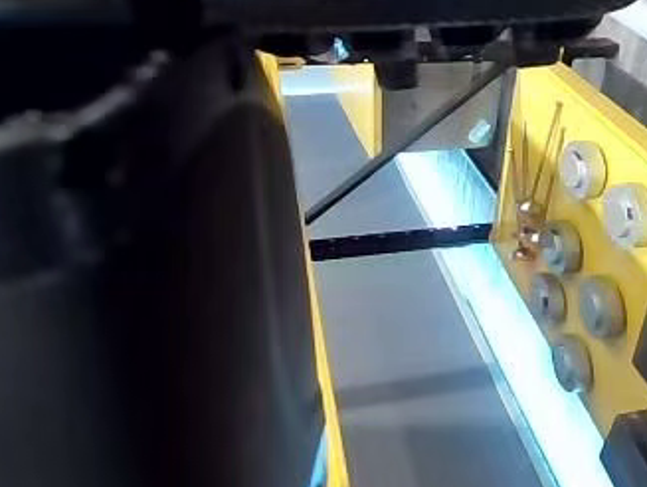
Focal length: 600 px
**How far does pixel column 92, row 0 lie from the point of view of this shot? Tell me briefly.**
I'd estimate 0.055 m.

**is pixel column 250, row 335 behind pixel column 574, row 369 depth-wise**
No.

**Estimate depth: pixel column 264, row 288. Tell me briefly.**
Pixel column 264, row 288 sits about 0.064 m away.

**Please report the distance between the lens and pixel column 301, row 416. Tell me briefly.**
Somewhere near 0.079 m.

